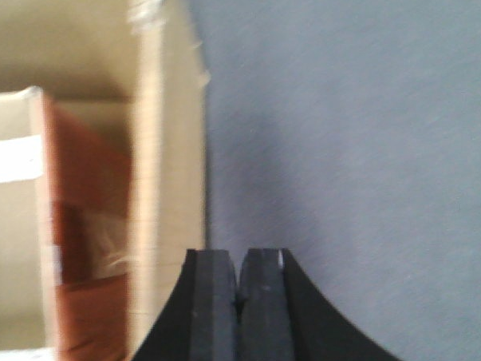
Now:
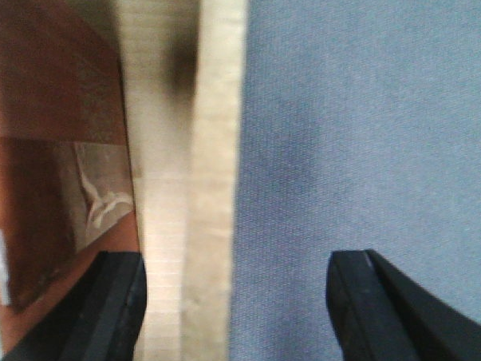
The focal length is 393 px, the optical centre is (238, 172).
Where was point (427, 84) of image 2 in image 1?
[359, 165]
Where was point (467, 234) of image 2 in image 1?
[409, 281]
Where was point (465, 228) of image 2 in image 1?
[406, 276]
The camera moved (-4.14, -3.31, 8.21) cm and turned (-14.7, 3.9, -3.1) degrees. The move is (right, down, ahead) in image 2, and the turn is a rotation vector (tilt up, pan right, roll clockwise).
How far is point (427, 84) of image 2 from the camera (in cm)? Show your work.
Same point in image 1: (359, 165)
Lens distortion: small
With the camera's turn undone = (359, 165) rotated by (14.7, -3.9, 3.1) degrees = (337, 69)
Disparity in x = 337 − 427 = -90 px
Pixels from centre = 337 − 238 = 99 px
Depth = (focal length × move right − pixels from centre × move ahead) / disparity = (393 × (-4.14) − 99 × 8.21) / (-90) = (-1627.02 − 812.79) / (-90) = -2439.81 / (-90) = 27.1 cm
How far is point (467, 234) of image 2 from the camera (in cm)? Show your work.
Same point in image 1: (409, 281)
Lens distortion: small
With the camera's turn undone = (409, 281) rotated by (14.7, -3.9, 3.1) degrees = (369, 184)
Disparity in x = 369 − 467 = -98 px
Pixels from centre = 369 − 238 = 131 px
Depth = (focal length × move right − pixels from centre × move ahead) / disparity = (393 × (-4.14) − 131 × 8.21) / (-98) = (-1627.02 − 1075.51) / (-98) = -2702.53 / (-98) = 27.6 cm
